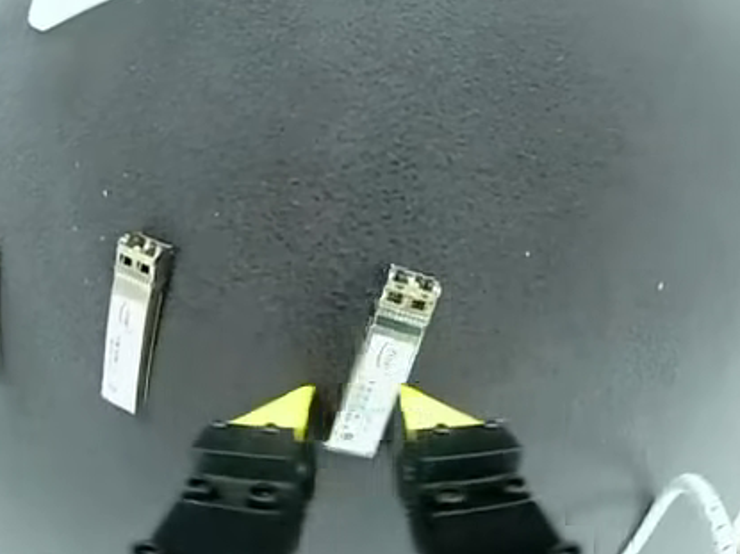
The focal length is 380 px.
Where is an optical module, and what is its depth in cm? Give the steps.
Pixel: (380, 344)
Opposite edges: (357, 354), (409, 374)
Apparent size = sqrt((409 - 357)**2 + (374 - 354)**2) = 56 px
Actual size ~ 1.5 cm
Depth = focal length * actual size / apparent size = 380 * 1.5 / 56 = 10.2 cm
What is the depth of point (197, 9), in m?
0.097
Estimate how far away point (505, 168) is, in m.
0.101
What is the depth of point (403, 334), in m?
0.095
